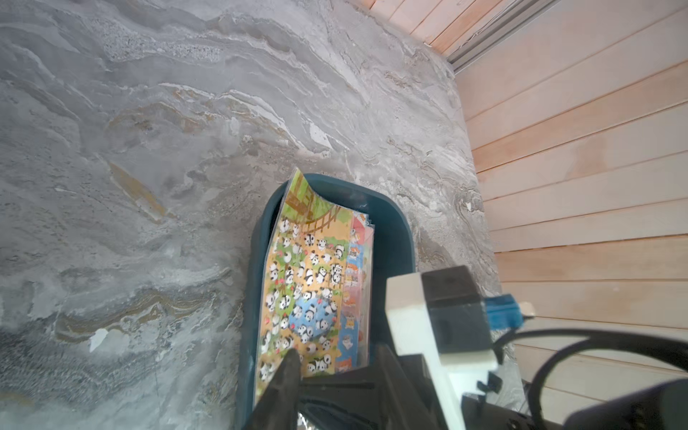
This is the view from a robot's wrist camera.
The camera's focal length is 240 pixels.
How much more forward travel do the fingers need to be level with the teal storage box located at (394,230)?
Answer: 15.2 centimeters
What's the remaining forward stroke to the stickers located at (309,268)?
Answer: 10.5 centimeters
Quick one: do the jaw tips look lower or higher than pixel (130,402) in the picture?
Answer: Higher
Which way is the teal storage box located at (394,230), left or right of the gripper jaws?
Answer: Right
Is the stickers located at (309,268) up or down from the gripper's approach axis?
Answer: Down
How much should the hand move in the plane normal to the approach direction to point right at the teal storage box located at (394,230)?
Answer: 5.8 centimeters to the right and 3.2 centimeters down
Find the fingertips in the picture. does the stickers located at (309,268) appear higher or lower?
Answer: Higher
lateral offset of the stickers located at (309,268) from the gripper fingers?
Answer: 2.5 centimeters to the left
